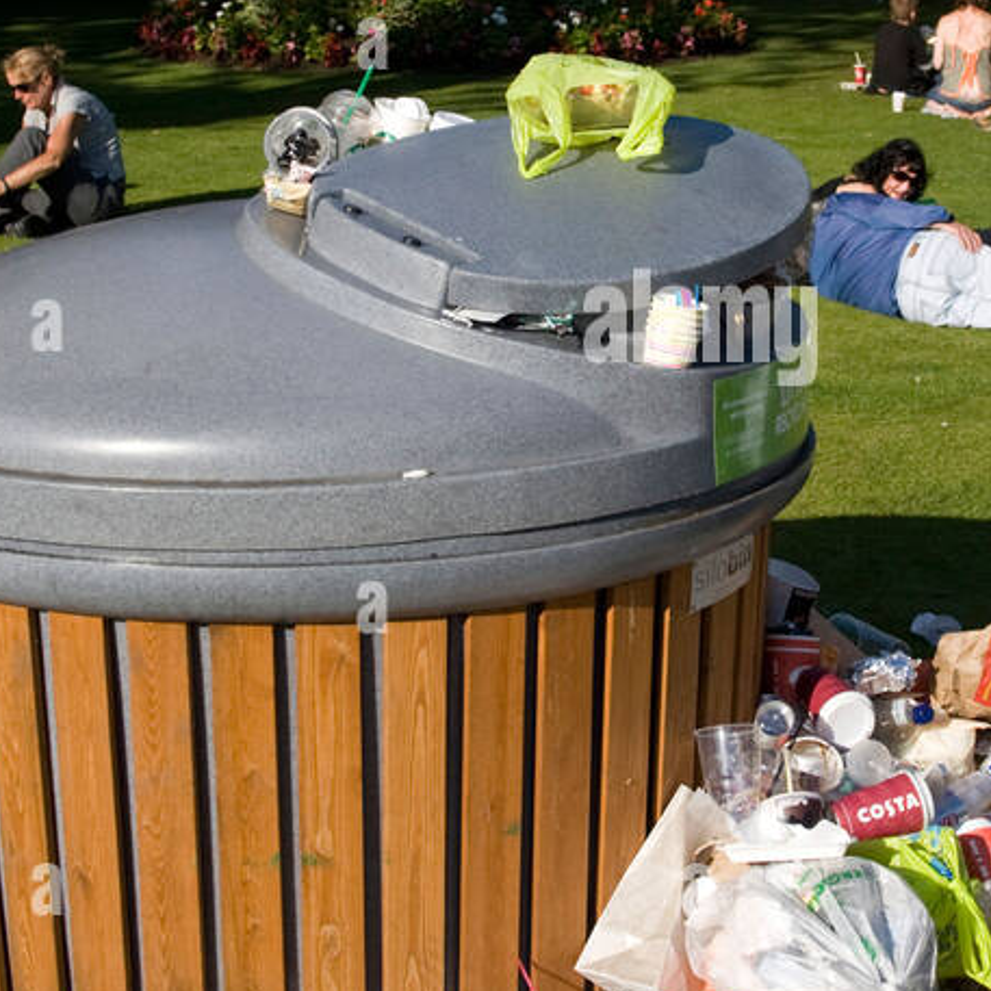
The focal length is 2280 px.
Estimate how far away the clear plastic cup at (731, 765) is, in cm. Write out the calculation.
Edges: (734, 723), (734, 819)
Actual span ≈ 17.4 cm
Span in pixels = 819 - 723 = 96 px
Distance from the camera = focal length · actual span / span in pixels = 2280 · 17.4 / 96 = 413.2 cm
